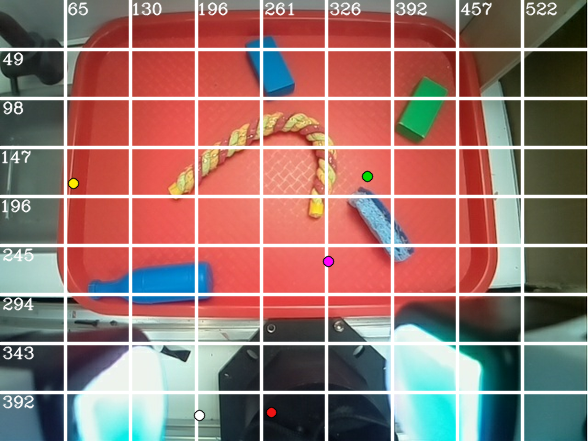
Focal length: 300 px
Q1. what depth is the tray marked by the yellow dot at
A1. 11.4 inches

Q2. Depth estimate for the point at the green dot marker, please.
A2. 11.7 inches

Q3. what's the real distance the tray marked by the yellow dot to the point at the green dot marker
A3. 11.4 inches

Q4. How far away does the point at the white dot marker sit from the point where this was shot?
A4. 11.2 inches

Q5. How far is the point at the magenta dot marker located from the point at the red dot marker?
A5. 5.5 inches

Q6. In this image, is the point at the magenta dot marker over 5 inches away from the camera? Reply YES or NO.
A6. YES

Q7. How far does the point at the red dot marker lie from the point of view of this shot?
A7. 7.9 inches

